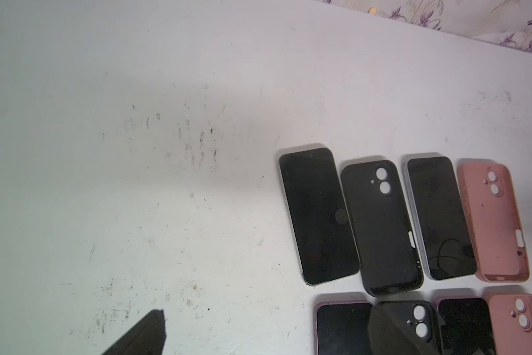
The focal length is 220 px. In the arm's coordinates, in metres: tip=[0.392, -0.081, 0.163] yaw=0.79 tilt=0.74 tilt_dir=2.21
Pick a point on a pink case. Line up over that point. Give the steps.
Pink case: at (522, 350)
Going straight down, the gripper lands at: (250, 282)
Offset right in the image ≈ 0.337 m
Offset up in the image ≈ -0.080 m
Image right, in the arm's axes = (cos(yaw), sin(yaw)) = (cos(0.79), sin(0.79)) = (0.704, 0.710)
Image up, in the arm's axes = (-sin(yaw), cos(yaw)) = (-0.710, 0.704)
Move = offset right × image right + offset up × image up = 0.337 × (0.704, 0.710) + (-0.080) × (-0.710, 0.704) = (0.294, 0.183) m
Target = tip + move = (0.392, -0.081) + (0.294, 0.183) = (0.686, 0.102) m
Length of the move = √(0.294² + 0.183²) = 0.346 m
Already lined up (within 0.02 m)? 0.346 ≥ 0.02, so no
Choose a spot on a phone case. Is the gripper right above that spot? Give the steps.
Phone case: at (492, 217)
Going straight down, the gripper lands at: (250, 282)
Offset right in the image ≈ 0.335 m
Offset up in the image ≈ 0.074 m
Image right, in the arm's axes = (cos(yaw), sin(yaw)) = (cos(0.79), sin(0.79)) = (0.704, 0.710)
Image up, in the arm's axes = (-sin(yaw), cos(yaw)) = (-0.710, 0.704)
Move = offset right × image right + offset up × image up = 0.335 × (0.704, 0.710) + 0.074 × (-0.710, 0.704) = (0.183, 0.290) m
Target = tip + move = (0.392, -0.081) + (0.183, 0.290) = (0.575, 0.209) m
Length of the move = √(0.183² + 0.290²) = 0.343 m
Lined up (within 0.02 m)? 0.343 ≥ 0.02, so no
